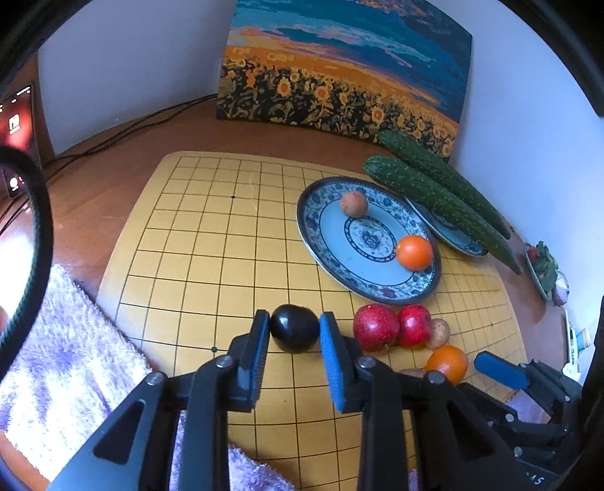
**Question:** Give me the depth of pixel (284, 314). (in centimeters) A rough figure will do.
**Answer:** 12 cm

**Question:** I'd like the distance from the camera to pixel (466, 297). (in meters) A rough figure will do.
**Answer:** 0.20 m

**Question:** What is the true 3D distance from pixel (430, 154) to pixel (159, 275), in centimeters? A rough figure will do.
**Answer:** 35 cm

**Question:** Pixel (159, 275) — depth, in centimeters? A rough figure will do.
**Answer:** 14 cm

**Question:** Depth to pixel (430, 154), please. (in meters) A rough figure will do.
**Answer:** 0.26 m

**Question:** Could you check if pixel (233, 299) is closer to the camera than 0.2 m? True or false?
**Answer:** true

